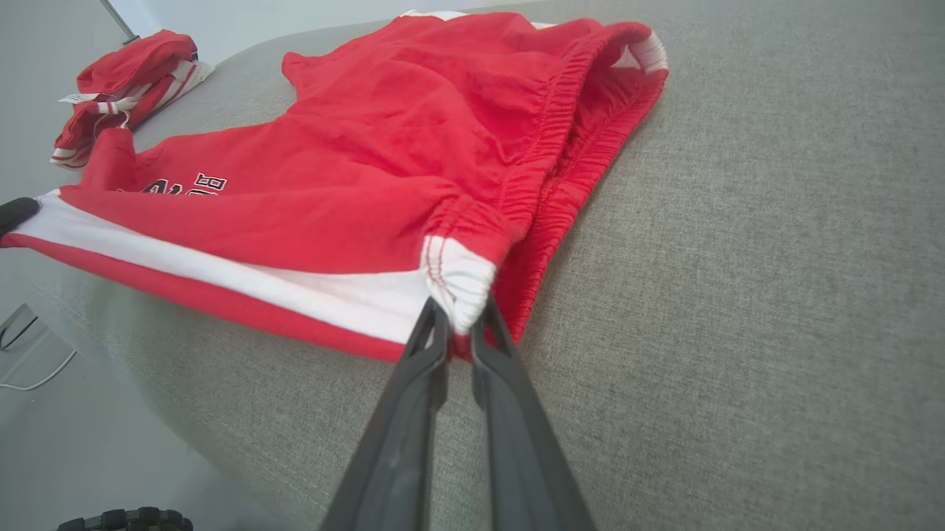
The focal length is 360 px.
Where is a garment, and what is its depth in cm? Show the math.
Location: (145, 74)
Edges: (94, 62), (138, 124)
Apparent size = sqrt((138 - 94)^2 + (124 - 62)^2) = 76 px
Physical size ≈ 8.2 cm
Distance = focal length * physical size / apparent size = 360 * 8.2 / 76 = 38.8 cm
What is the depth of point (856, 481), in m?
0.095
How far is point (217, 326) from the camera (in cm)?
19.7
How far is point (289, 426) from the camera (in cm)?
15.6
